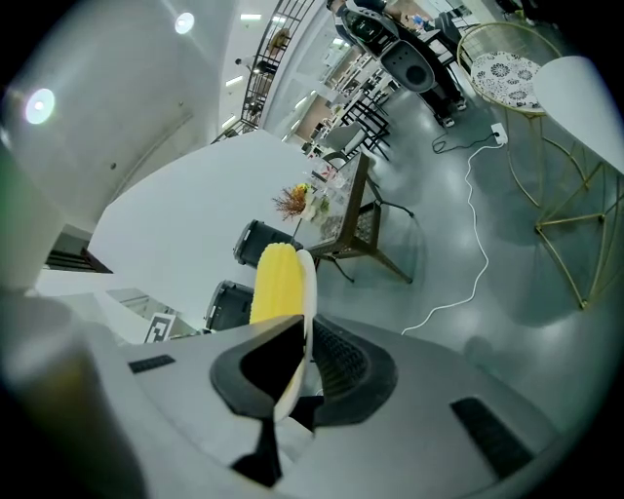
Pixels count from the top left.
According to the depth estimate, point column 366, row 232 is 0.91 meters from the camera.
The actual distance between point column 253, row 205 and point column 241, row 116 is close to 4.89 meters.
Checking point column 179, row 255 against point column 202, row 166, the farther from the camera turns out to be point column 202, row 166.
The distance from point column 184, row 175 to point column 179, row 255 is 1.40 meters.
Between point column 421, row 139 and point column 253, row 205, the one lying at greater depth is point column 253, row 205.
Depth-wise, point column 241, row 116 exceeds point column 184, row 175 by 2.22 meters.
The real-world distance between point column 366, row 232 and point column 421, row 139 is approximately 1.38 meters.
